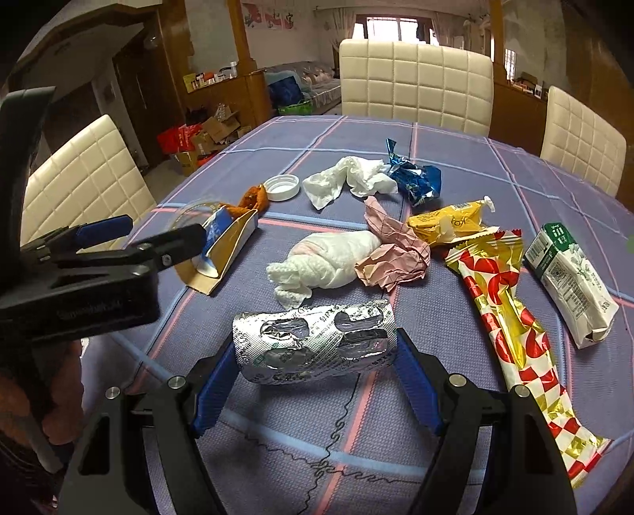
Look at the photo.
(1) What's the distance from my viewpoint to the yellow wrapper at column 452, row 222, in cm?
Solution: Its depth is about 17.5 cm.
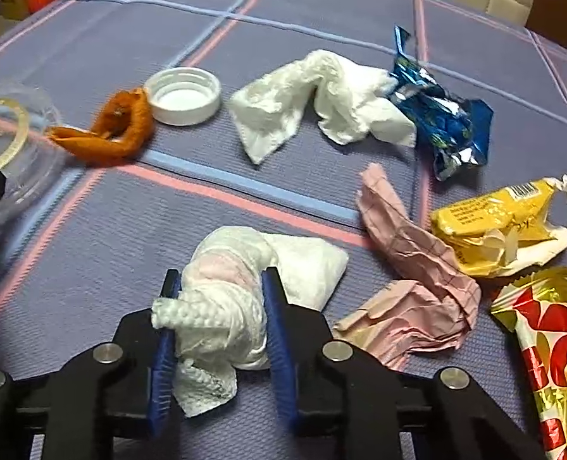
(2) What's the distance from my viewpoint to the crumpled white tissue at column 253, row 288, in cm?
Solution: Its depth is about 11.3 cm.
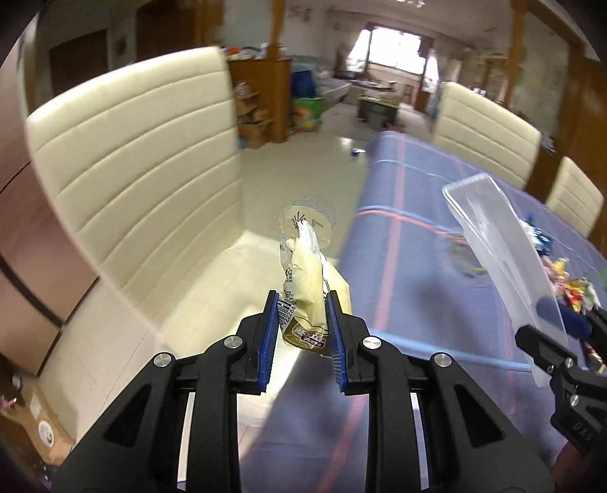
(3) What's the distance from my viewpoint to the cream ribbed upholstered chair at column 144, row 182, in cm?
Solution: Its depth is about 29.8 cm.
